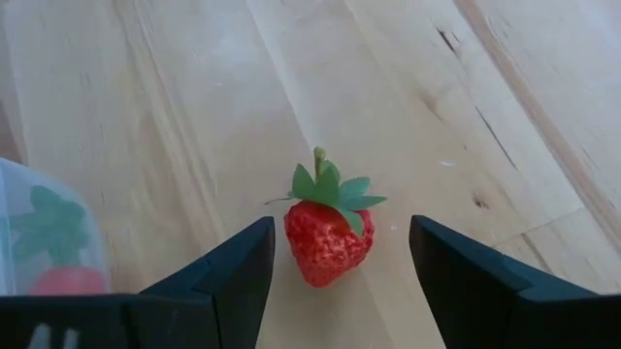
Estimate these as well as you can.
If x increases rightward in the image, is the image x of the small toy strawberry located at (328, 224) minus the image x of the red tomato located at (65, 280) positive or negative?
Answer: positive
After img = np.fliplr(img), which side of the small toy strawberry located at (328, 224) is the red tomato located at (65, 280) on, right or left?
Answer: right
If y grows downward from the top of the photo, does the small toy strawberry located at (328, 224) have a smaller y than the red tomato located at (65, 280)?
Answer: yes
